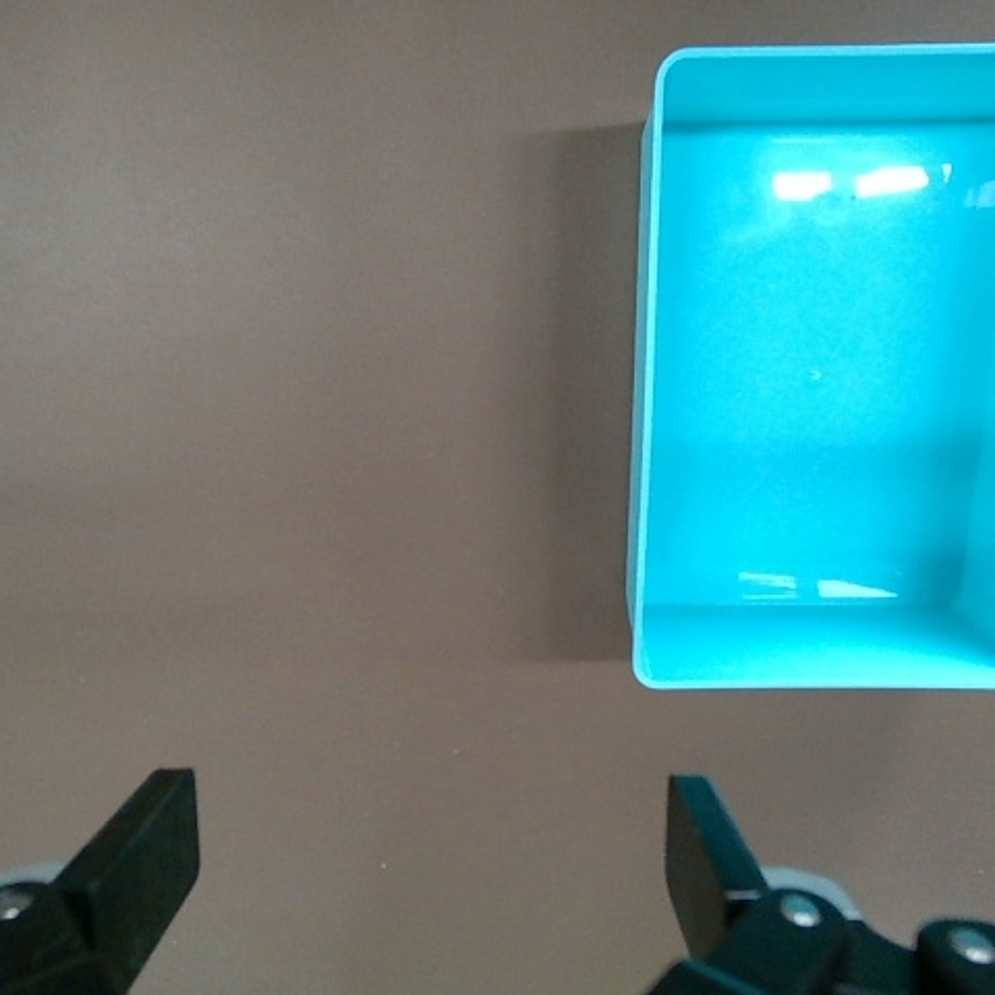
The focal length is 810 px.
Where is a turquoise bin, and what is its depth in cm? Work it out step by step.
Position in the image: (649, 374)
Opposite edges: (887, 686), (891, 45)
Apparent span = √((891 − 887)² + (686 − 45)²) = 641 px
Real span ≈ 31.6 cm
Distance from the camera = focal length × real span / apparent span = 810 × 31.6 / 641 = 39.9 cm
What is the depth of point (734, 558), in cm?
52.7
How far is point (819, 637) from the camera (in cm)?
48.3
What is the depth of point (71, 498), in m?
0.529
